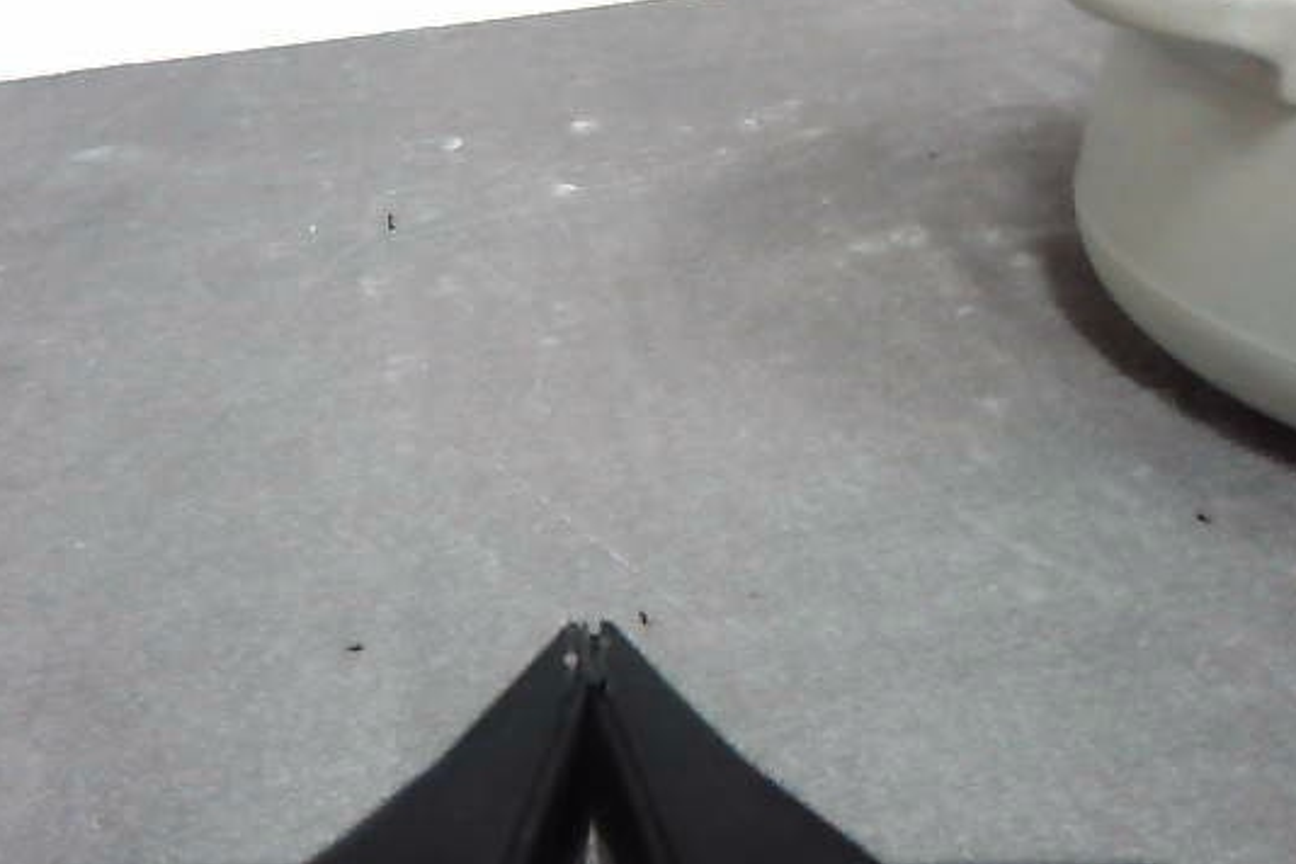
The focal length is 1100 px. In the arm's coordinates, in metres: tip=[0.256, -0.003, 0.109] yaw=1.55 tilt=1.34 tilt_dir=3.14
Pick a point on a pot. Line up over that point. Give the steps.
Pot: pixel (1231, 124)
Going straight down, the gripper lands: below the picture
Gap right in the picture ≈ 0.156 m
Gap up in the picture ≈ 0.169 m
Picture right, in the arm's axes = (cos(yaw), sin(yaw)) = (cos(1.55), sin(1.55)) = (0.021, 1.000)
Picture up, in the arm's axes = (-sin(yaw), cos(yaw)) = (-1.000, 0.021)
Move = gap right × picture right + gap up × picture up = 0.156 × (0.021, 1.000) + 0.169 × (-1.000, 0.021) = (-0.166, 0.160) m
New position = tip + move = (0.256, -0.003) + (-0.166, 0.160) = (0.090, 0.157) m
Distance to move = √((-0.166)² + 0.160²) = 0.231 m
Lined up to begin with (within 0.02 m)? 0.231 ≥ 0.02, so no
